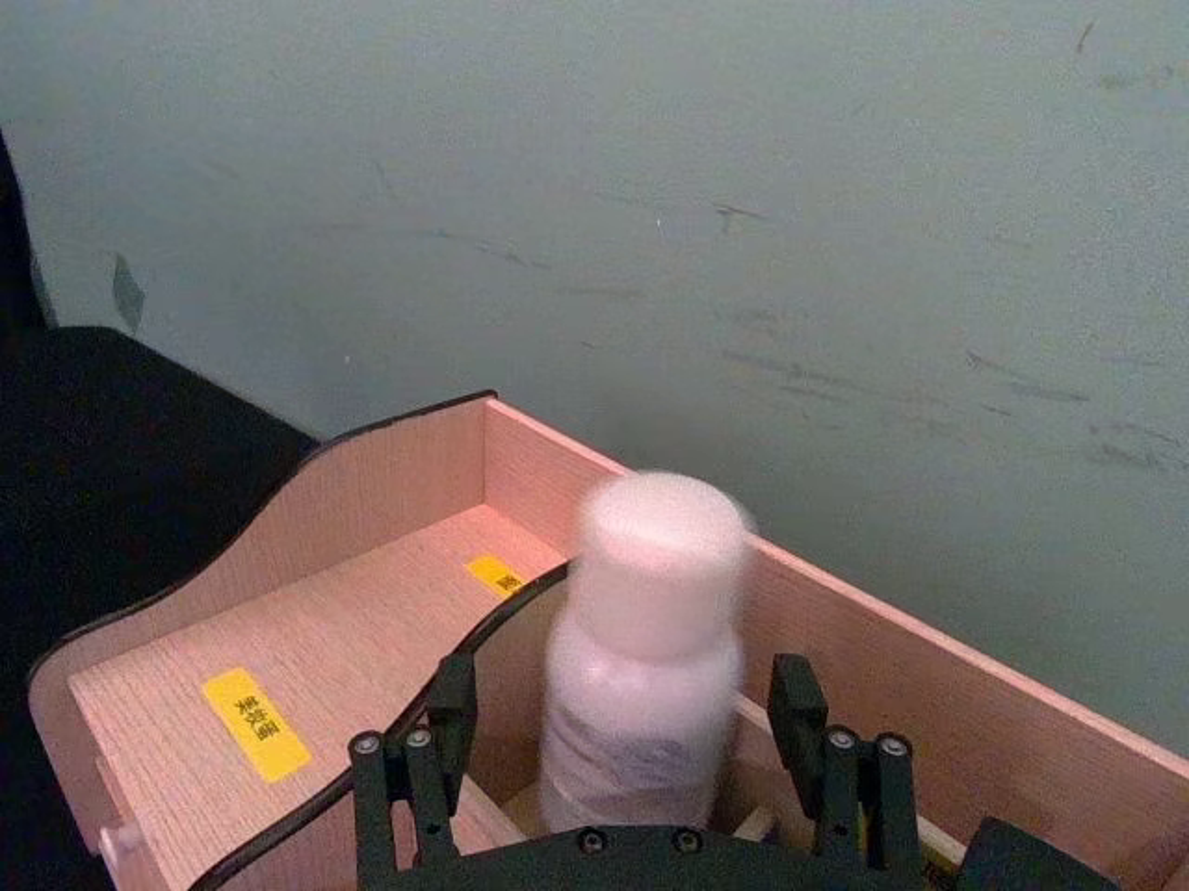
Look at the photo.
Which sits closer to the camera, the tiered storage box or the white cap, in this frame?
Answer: The white cap
